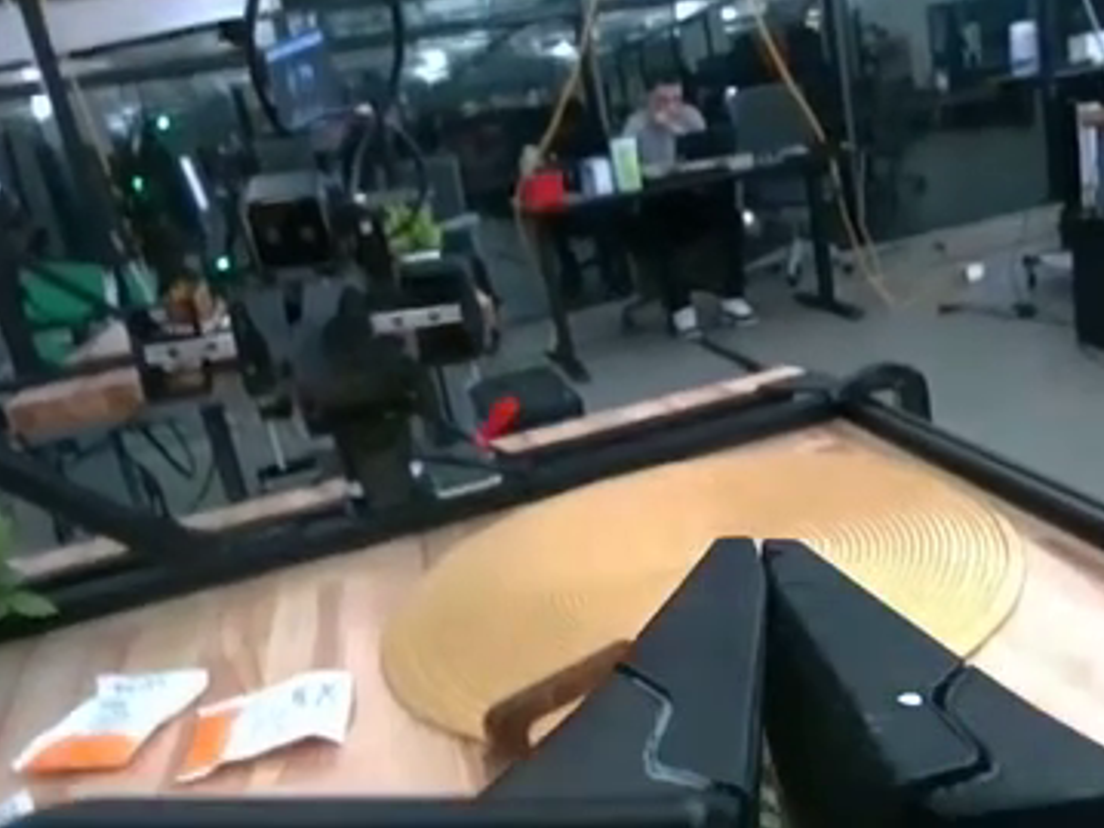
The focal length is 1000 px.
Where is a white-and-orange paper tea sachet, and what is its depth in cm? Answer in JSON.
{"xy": [293, 709], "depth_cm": 51.6}
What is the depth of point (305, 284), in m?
0.54
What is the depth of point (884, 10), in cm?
460.2
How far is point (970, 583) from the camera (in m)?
0.53
